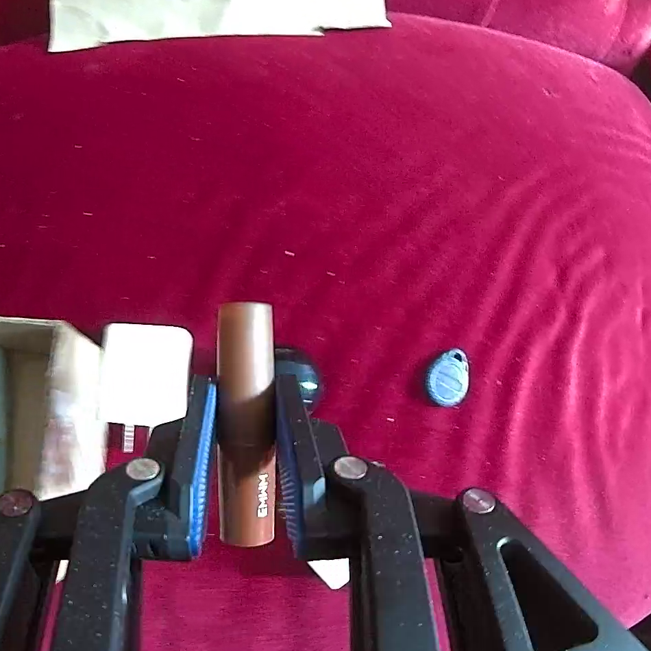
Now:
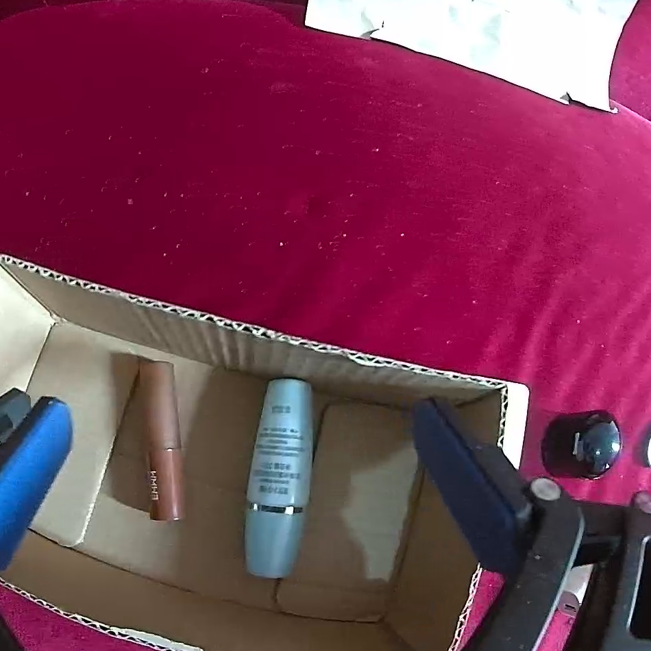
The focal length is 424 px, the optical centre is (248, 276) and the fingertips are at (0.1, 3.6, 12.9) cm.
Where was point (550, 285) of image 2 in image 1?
[249, 222]
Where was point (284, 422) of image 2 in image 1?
out of view
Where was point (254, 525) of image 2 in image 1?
out of view
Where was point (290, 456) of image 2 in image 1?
out of view
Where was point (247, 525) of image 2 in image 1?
out of view
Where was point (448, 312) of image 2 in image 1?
[127, 270]
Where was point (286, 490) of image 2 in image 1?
out of view
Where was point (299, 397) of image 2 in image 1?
out of view
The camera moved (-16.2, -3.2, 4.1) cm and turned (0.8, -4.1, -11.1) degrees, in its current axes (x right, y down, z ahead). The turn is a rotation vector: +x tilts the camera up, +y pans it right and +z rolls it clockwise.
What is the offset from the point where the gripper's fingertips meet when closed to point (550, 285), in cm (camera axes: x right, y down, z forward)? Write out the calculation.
Same point in image 1: (249, 222)
Lens distortion: too large to triangulate
Estimated depth ≈ 21.3 cm
Right of the camera ≈ 18.7 cm
Down from the camera ≈ 0.5 cm
From the fingertips = (right, down, depth) - fingertips = (18.7, 0.5, 21.3) - (0.1, 3.6, 12.9) = (18.6, -3.1, 8.4) cm
Between the fingers? no
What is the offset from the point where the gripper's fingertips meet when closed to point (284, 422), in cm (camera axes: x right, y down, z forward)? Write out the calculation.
Same point in image 1: out of view, so can't triangulate
Estimated depth ≈ 16.8 cm
Right of the camera ≈ 1.5 cm
Down from the camera ≈ 6.0 cm
From the fingertips = (right, down, depth) - fingertips = (1.5, 6.0, 16.8) - (0.1, 3.6, 12.9) = (1.4, 2.4, 3.9) cm
Between the fingers? no
